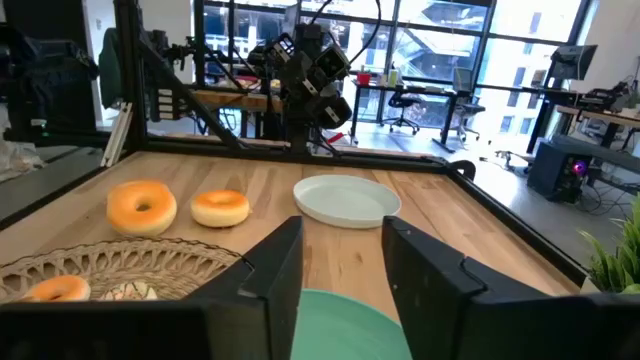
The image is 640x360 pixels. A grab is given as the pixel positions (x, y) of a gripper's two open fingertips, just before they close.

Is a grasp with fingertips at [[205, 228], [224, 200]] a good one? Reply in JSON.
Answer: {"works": true}

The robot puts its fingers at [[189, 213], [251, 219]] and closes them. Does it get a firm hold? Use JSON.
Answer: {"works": true}

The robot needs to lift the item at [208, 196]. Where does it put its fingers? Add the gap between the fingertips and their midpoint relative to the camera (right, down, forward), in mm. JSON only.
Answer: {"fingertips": [[188, 215], [251, 213]], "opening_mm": 90, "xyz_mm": [-143, 54, 477]}

